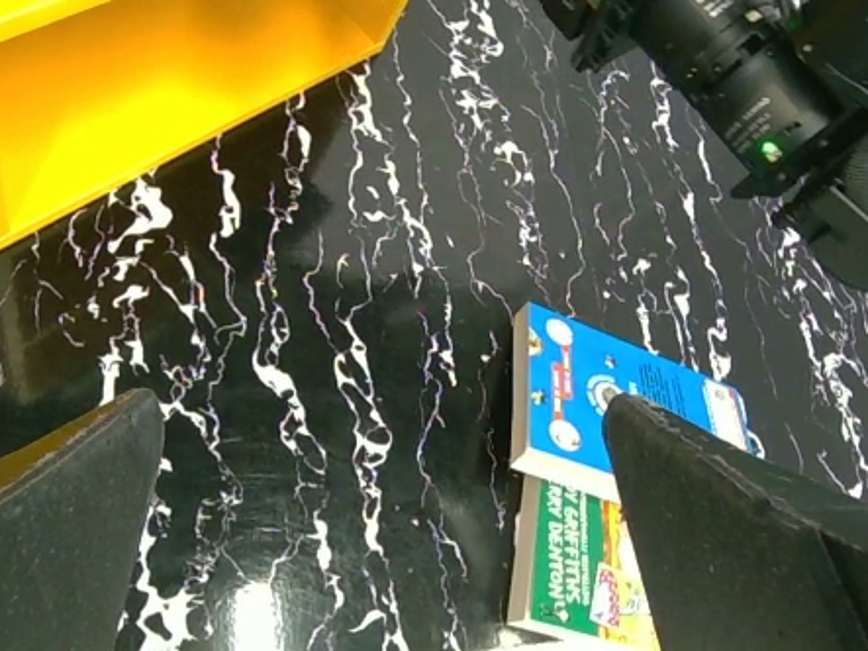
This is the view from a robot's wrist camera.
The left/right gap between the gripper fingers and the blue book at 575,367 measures 12 centimeters to the right.
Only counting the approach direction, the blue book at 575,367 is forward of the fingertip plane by 24 centimeters.
